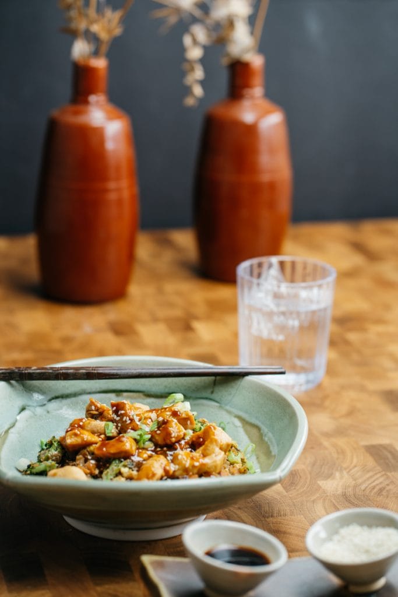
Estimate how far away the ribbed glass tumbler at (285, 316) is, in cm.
123.8
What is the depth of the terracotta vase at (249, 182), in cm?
149.7
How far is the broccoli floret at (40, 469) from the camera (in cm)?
99.4
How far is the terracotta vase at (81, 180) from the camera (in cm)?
142.7
